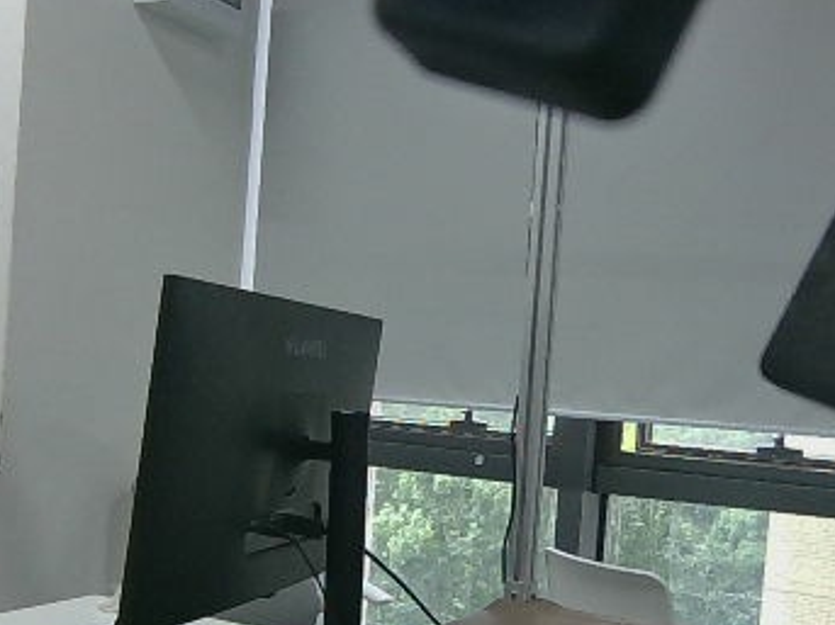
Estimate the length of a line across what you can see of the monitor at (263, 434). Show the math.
Physical span ≈ 31.0 cm
Opposite edges: (241, 602), (282, 301)
Span in pixels = sqrt((282 - 241)^2 + (602 - 301)^2) = 304 px
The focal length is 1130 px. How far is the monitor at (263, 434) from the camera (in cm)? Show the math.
Depth = focal length * physical span / span in pixels = 1130 * 31.0 / 304 = 115.2 cm
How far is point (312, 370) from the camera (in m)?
1.242
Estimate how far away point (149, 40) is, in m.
2.529
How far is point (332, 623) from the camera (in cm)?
119.2
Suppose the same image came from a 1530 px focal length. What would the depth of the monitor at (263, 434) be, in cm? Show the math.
Depth = focal length * physical span / span in pixels = 1530 * 31.0 / 304 = 156.0 cm
